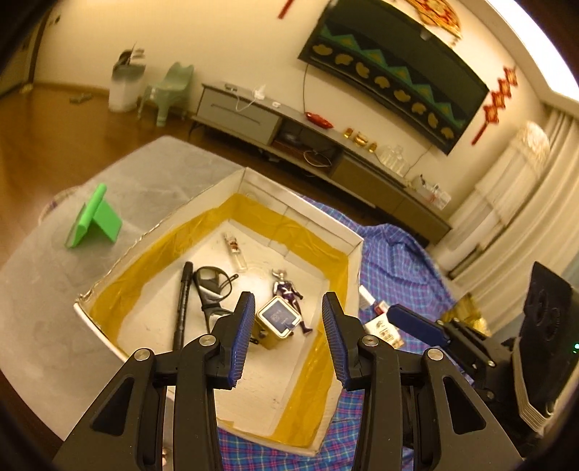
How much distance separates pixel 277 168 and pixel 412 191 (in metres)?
1.107

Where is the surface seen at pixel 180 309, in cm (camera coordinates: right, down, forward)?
(-13.4, 8.8, 25.1)

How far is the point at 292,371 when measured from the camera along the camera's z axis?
0.874 ft

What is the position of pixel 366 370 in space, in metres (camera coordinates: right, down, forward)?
(0.029, 0.046, 0.066)

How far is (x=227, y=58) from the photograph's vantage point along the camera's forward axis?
129.8cm

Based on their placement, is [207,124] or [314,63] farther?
[207,124]

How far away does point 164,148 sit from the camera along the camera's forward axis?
19.39 inches

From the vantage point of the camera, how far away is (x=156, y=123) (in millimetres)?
1446

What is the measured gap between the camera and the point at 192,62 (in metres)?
1.316

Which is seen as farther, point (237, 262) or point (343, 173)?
point (343, 173)

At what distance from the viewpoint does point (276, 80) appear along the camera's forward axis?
140.7 cm

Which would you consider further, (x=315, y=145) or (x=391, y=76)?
(x=315, y=145)

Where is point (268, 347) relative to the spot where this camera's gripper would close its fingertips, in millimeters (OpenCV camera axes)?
(-23, 109, 144)

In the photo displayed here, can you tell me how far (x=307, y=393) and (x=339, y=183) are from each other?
149.0cm

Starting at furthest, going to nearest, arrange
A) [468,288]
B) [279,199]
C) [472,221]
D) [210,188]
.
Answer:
1. [468,288]
2. [472,221]
3. [279,199]
4. [210,188]

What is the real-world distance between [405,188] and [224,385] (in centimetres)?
174.2

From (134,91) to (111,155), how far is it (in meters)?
0.915

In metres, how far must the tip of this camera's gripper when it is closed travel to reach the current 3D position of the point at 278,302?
0.155

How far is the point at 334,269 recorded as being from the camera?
37.5 centimetres

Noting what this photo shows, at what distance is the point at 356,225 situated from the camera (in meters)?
0.551

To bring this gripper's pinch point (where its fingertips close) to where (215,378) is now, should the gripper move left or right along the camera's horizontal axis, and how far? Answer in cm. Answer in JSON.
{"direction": "left", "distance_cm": 2.4}

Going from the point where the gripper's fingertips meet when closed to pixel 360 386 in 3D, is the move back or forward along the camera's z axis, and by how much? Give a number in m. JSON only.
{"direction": "back", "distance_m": 0.065}

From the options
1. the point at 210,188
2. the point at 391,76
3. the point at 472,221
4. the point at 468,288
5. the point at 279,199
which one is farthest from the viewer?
the point at 468,288

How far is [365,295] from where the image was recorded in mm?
393

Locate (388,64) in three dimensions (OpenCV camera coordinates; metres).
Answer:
(0.725, -1.238, 1.088)

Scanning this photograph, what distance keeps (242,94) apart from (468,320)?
5.653 ft

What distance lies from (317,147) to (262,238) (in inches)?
59.67
